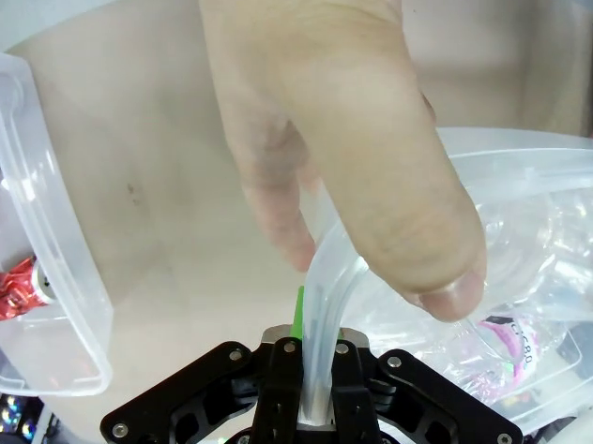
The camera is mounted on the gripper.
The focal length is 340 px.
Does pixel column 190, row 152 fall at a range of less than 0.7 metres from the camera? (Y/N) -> Y
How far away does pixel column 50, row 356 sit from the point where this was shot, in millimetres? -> 355 millimetres
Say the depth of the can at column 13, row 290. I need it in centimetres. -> 26.8 centimetres
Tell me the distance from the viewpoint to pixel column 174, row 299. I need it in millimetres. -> 343 millimetres
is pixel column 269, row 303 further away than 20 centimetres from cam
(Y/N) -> Y
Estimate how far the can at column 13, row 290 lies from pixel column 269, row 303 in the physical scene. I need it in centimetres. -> 29.0 centimetres
